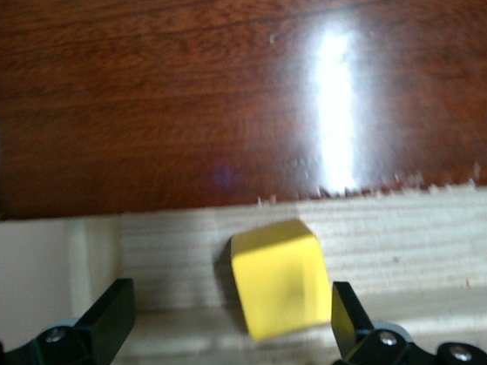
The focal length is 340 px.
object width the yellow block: 5 centimetres.
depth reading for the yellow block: 18 centimetres.
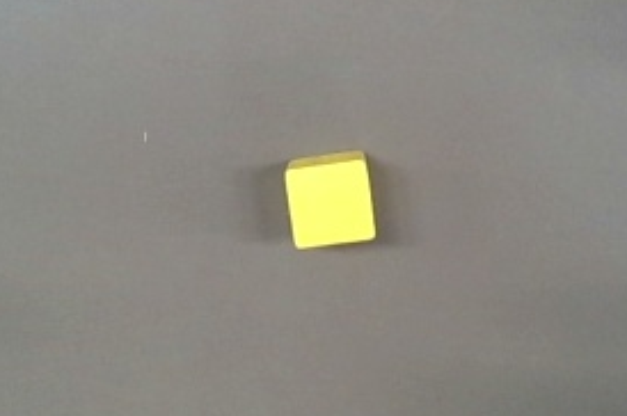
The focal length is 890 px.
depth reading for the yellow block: 53 centimetres.
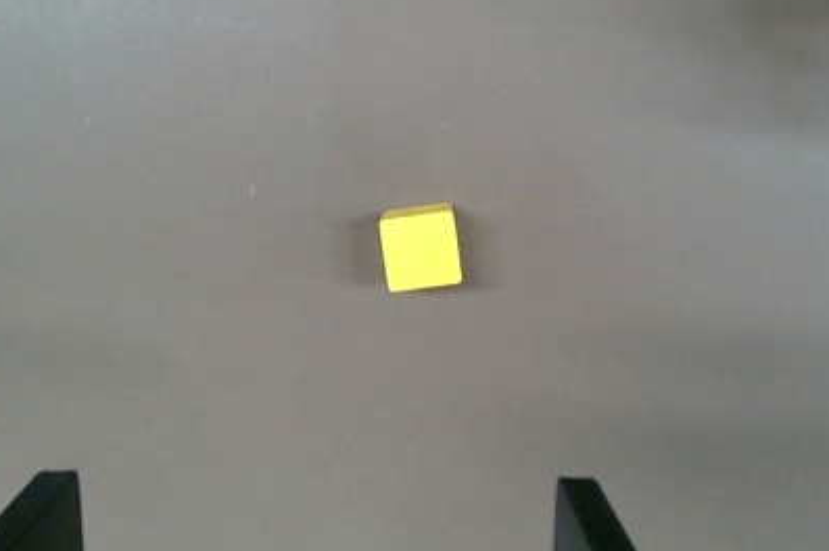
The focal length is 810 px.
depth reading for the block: 54 centimetres.
